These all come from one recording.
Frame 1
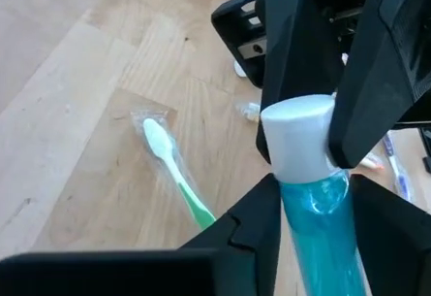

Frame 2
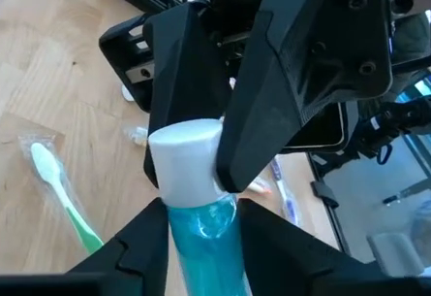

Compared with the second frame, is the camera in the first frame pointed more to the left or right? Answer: left
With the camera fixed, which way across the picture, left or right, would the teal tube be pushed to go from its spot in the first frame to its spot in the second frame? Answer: left
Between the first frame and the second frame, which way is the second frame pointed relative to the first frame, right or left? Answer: right
